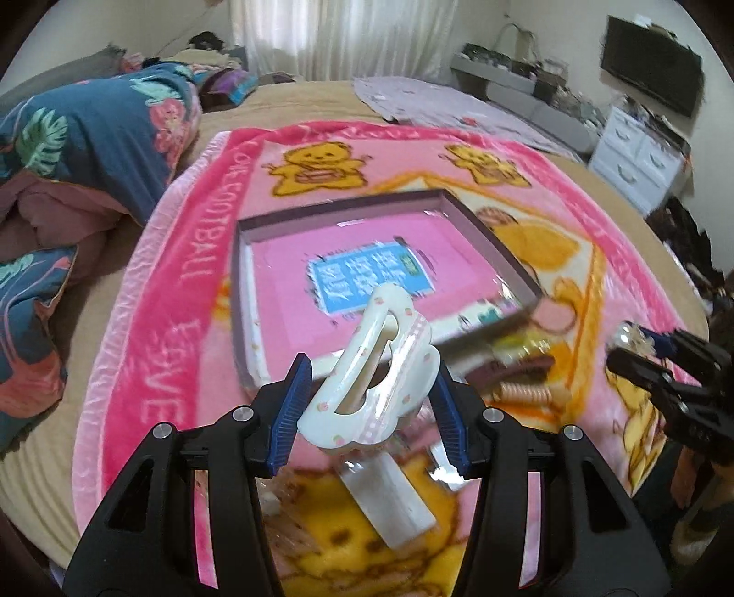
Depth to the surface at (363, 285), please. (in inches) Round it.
12 in
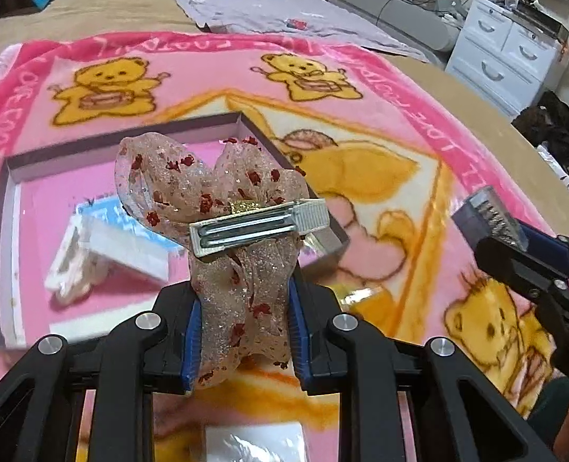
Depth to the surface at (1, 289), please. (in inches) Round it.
7 in
